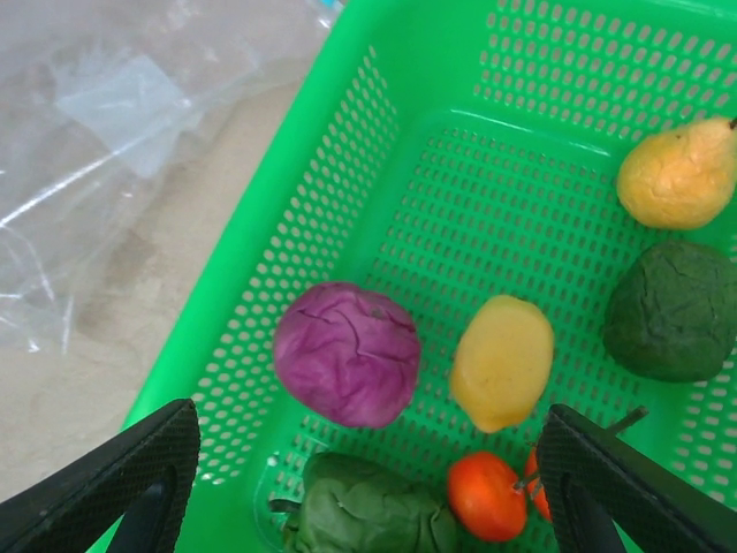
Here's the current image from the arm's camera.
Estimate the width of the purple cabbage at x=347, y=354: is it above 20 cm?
no
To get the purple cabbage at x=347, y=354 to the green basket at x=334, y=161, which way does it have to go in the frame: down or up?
up
